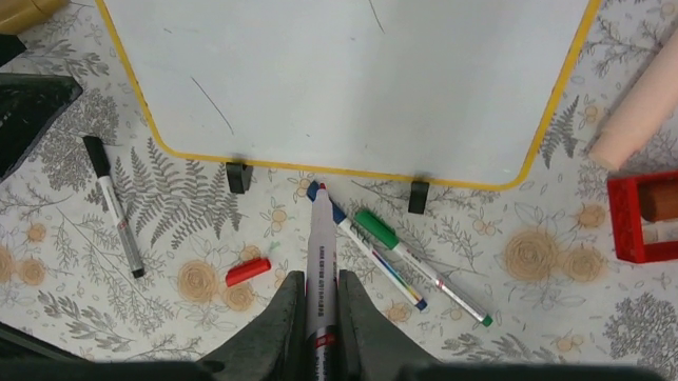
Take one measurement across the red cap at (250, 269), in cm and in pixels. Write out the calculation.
Actual size ≈ 4.3 cm
Endpoints: (225, 280), (269, 261)
Apparent size = sqrt((269 - 225)^2 + (280 - 261)^2) = 48 px
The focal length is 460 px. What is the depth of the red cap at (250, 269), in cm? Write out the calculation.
Depth = focal length * actual size / apparent size = 460 * 4.3 / 48 = 41.2 cm
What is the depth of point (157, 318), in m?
0.427
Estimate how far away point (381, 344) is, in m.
0.087
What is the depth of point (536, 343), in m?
0.373
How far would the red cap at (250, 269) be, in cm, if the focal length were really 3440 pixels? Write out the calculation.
Depth = focal length * actual size / apparent size = 3440 * 4.3 / 48 = 308.2 cm
